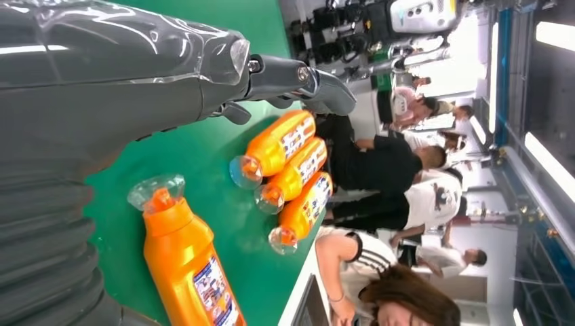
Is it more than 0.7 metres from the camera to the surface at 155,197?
Nope
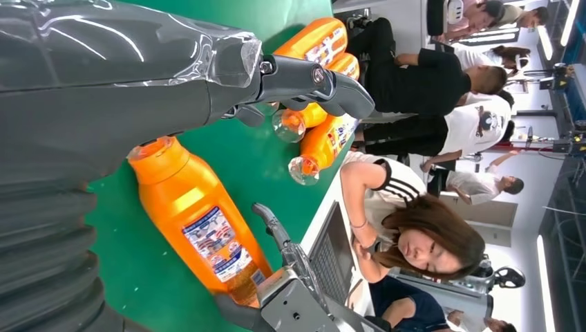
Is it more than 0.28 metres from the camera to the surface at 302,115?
Yep
